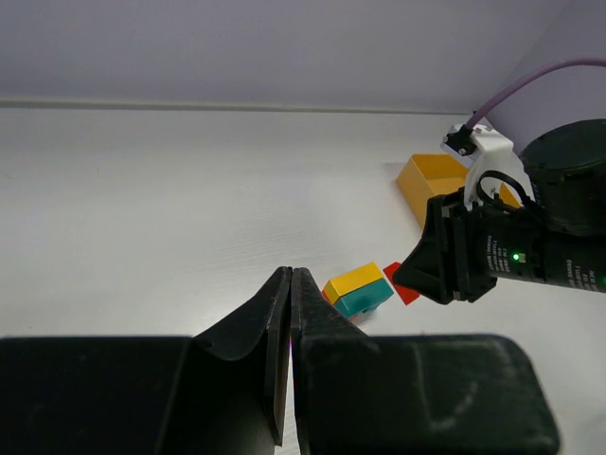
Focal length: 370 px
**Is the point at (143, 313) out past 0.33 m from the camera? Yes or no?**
Yes.

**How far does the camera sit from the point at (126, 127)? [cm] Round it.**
60 cm.

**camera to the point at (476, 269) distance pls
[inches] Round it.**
13 in.

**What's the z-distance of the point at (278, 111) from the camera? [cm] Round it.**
76 cm.

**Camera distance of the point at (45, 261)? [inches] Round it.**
17 in.

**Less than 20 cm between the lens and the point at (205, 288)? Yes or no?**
No.

